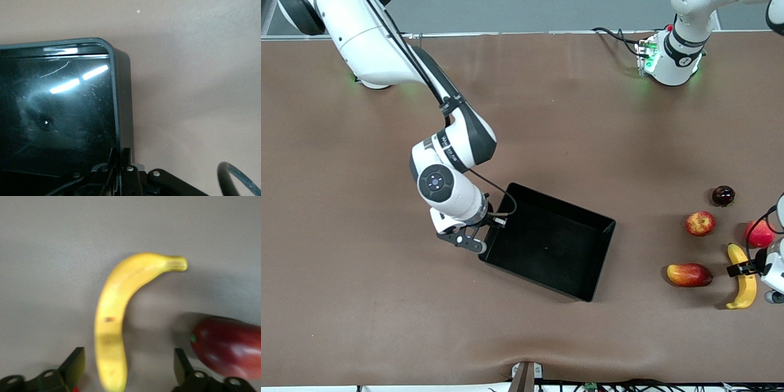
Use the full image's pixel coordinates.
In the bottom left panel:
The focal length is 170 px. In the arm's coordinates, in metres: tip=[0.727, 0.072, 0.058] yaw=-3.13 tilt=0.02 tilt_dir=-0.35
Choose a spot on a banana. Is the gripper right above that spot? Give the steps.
Banana: at (114, 331)
Going straight down, the gripper lands at: (133, 337)
Error right in the image: about -0.019 m
Error up in the image: about 0.018 m
Image right, in the arm's axes = (cos(yaw), sin(yaw)) = (cos(-3.13), sin(-3.13)) = (-1.000, -0.012)
Image up, in the arm's axes = (-sin(yaw), cos(yaw)) = (0.012, -1.000)
Move = error right * image right + error up * image up = -0.019 * (-1.000, -0.012) + 0.018 * (0.012, -1.000) = (0.019, -0.018) m
New position = tip + move = (0.727, 0.072) + (0.019, -0.018) = (0.746, 0.054) m
Distance to move = sqrt(0.019^2 + (-0.018)^2) = 0.026 m
Lined up (within 0.02 m)? 0.026 >= 0.02, so no
